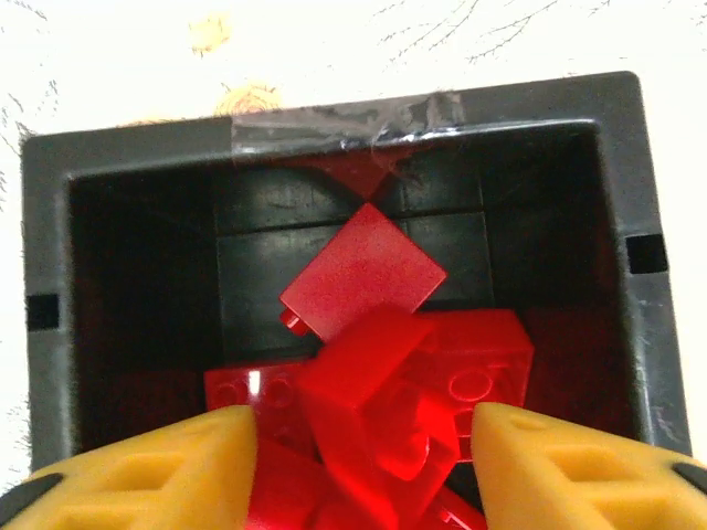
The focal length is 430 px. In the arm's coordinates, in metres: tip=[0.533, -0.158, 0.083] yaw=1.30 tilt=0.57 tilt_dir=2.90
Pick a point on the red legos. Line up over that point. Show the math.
Red legos: pixel (365, 276)
Going straight down, the gripper lands at: (365, 418)
Error right in the image ≈ 0.000 m
Error up in the image ≈ 0.034 m
Image right, in the arm's axes = (cos(yaw), sin(yaw)) = (cos(1.30), sin(1.30)) = (0.267, 0.964)
Image up, in the arm's axes = (-sin(yaw), cos(yaw)) = (-0.964, 0.267)
Move = error right · image right + error up · image up = 0.000 · (0.267, 0.964) + 0.034 · (-0.964, 0.267) = (-0.033, 0.009) m
Goal = tip + move = (0.533, -0.158) + (-0.033, 0.009) = (0.500, -0.149) m
Distance to move = √((-0.033)² + 0.009²) = 0.034 m
Lined up already (within 0.02 m)? 0.034 ≥ 0.02, so no
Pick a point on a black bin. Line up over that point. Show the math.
Black bin: pixel (44, 222)
Going straight down, the gripper lands at: (365, 418)
Error right in the image ≈ -0.059 m
Error up in the image ≈ 0.042 m
Image right, in the arm's axes = (cos(yaw), sin(yaw)) = (cos(1.30), sin(1.30)) = (0.267, 0.964)
Image up, in the arm's axes = (-sin(yaw), cos(yaw)) = (-0.964, 0.267)
Move = error right · image right + error up · image up = -0.059 · (0.267, 0.964) + 0.042 · (-0.964, 0.267) = (-0.056, -0.046) m
Goal = tip + move = (0.533, -0.158) + (-0.056, -0.046) = (0.477, -0.204) m
Distance to move = √((-0.056)² + (-0.046)²) = 0.072 m
Lined up already (within 0.02 m)? 0.072 ≥ 0.02, so no
